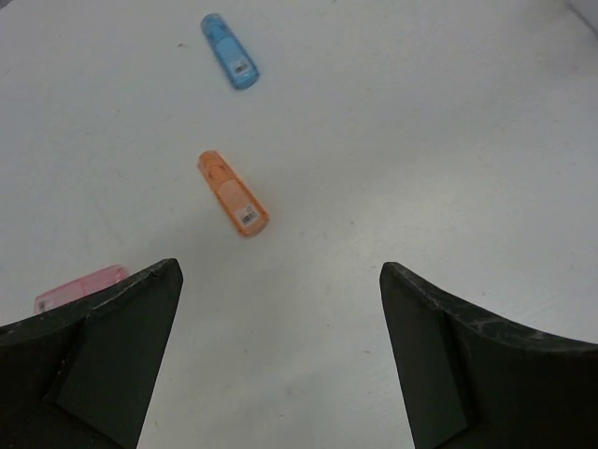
What's the minimum gripper opening that fits around the orange highlighter near [246, 212] (mm)? Reply in plain English.
Maybe 25 millimeters.
What distance separates the pastel blue highlighter near [241, 72] from the camera (mm)? Reply in plain English.
Approximately 325 millimeters.
Check the length of the orange highlighter near [246, 212]. In mm, please. Reply in plain English.
About 85 millimeters.
I'd like to know the distance between the pink-capped marker near [105, 278] and the pastel blue highlighter near [241, 72]. In mm, please. Reply in plain English.
Somewhere around 214 millimeters.
